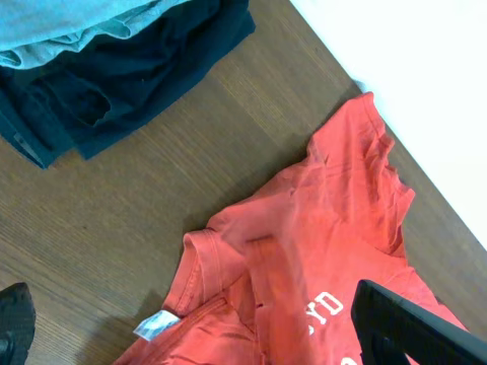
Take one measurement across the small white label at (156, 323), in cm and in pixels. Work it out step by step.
Physical size ≈ 3.7 cm
Edges: (139, 336), (171, 313)
Size in pixels = √((171 − 139)² + (336 − 313)²) = 39 px
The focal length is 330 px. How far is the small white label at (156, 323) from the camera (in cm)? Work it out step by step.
Depth = focal length × physical size / size in pixels = 330 × 3.7 / 39 = 31.3 cm
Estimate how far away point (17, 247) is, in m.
0.28
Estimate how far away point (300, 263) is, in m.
0.38
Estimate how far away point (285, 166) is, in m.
0.39
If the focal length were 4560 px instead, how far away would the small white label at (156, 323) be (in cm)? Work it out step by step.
Depth = focal length × physical size / size in pixels = 4560 × 3.7 / 39 = 432.6 cm
